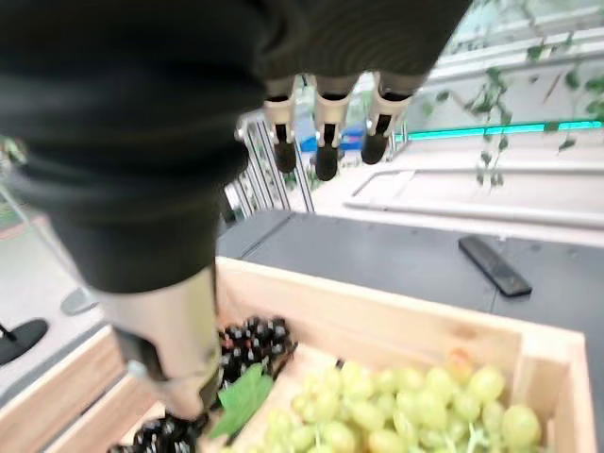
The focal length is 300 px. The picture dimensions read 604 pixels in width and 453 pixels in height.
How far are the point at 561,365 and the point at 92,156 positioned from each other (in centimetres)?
23.9

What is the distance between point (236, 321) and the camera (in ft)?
1.588

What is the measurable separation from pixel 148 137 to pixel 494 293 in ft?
1.791

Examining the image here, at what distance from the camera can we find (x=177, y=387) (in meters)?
0.082

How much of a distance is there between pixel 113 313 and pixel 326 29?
0.077 meters

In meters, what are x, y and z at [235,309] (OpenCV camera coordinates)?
(-0.081, 0.106, 0.461)

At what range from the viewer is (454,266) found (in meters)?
0.534

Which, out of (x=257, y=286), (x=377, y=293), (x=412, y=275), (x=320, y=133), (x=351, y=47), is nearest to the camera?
(x=351, y=47)

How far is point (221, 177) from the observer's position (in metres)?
0.059

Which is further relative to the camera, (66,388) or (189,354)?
(66,388)

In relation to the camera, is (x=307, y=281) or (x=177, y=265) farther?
(x=307, y=281)

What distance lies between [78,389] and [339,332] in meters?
0.302

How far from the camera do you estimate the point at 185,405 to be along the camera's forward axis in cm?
8.6

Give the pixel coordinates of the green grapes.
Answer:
(405, 407)

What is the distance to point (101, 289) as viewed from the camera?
2.60 inches

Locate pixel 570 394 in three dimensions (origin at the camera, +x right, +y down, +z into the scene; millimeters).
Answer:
(148, 81, 154)

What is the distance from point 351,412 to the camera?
9.71 inches

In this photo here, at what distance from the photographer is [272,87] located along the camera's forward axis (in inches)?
4.43
